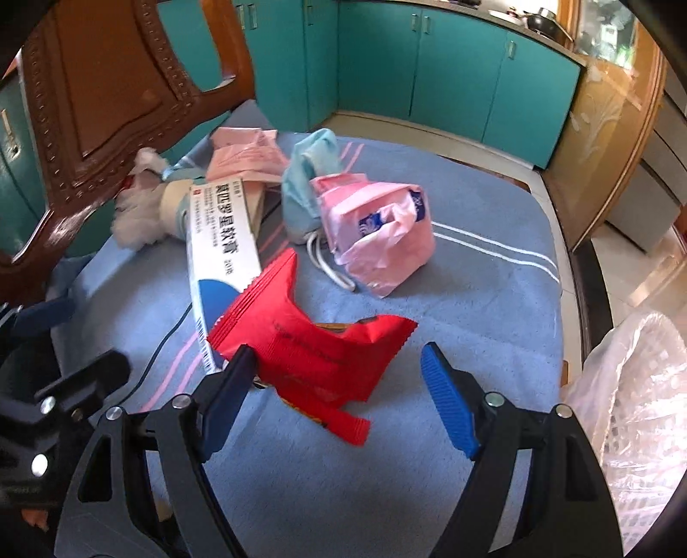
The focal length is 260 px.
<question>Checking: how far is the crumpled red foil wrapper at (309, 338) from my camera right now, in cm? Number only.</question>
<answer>10.8</answer>
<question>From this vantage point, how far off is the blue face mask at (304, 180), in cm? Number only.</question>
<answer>17.7</answer>
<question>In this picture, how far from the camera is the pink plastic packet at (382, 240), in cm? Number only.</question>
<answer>13.5</answer>
